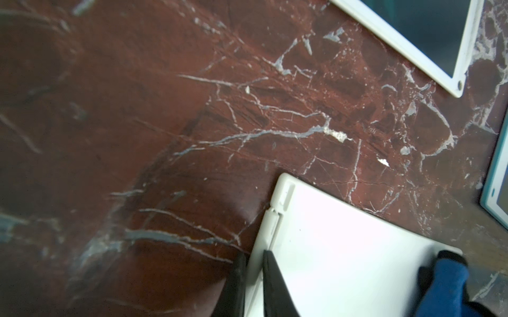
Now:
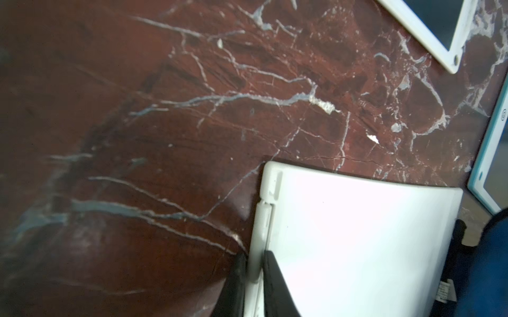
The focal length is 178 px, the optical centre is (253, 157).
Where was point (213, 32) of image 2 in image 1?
[242, 81]
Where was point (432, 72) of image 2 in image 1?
[437, 97]
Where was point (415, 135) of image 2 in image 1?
[424, 156]
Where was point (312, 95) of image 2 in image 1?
[326, 127]
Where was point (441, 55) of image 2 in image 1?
[445, 81]
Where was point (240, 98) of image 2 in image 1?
[264, 134]
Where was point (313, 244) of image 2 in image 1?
[330, 264]
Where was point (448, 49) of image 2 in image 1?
[451, 76]
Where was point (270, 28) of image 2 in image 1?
[289, 72]
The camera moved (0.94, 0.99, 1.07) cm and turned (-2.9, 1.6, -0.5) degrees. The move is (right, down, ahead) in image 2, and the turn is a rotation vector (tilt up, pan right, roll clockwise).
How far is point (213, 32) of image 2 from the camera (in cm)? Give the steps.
Same point in image 1: (242, 81)
Lens distortion: small, but non-square pixels can throw off triangulation
Estimated depth ≈ 7.6 cm
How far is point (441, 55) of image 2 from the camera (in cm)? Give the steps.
Same point in image 1: (445, 81)
Lens distortion: small, but non-square pixels can throw off triangulation
Estimated depth ≈ 14.0 cm
